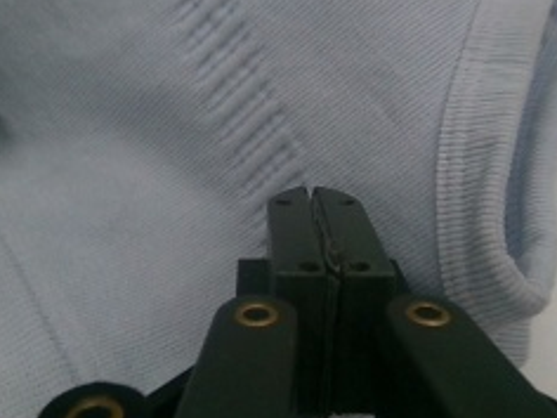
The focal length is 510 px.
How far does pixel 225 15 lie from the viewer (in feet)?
0.31

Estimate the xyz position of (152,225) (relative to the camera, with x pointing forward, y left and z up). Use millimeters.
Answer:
(95, 24, -3)

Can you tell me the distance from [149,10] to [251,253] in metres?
0.05

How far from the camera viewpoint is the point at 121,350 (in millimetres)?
88

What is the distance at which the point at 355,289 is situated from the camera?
0.244 feet

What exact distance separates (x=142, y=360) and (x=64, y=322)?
1.6 cm

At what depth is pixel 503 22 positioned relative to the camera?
0.09 meters

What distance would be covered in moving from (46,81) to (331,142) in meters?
0.06

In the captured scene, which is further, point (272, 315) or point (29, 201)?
point (29, 201)

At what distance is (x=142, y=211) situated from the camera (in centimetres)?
9.6

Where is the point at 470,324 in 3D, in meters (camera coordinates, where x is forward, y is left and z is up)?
(0.068, -0.025, -0.015)

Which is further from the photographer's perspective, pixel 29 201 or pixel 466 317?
pixel 29 201

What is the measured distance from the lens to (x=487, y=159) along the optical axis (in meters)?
0.08

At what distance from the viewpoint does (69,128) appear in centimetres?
9.8

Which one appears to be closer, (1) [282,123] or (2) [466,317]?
(2) [466,317]

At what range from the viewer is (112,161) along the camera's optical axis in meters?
0.10

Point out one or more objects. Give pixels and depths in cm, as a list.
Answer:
- fabric (121,93): 9.7 cm
- ribbed hem (475,152): 8.1 cm

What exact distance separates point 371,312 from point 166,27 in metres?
0.06
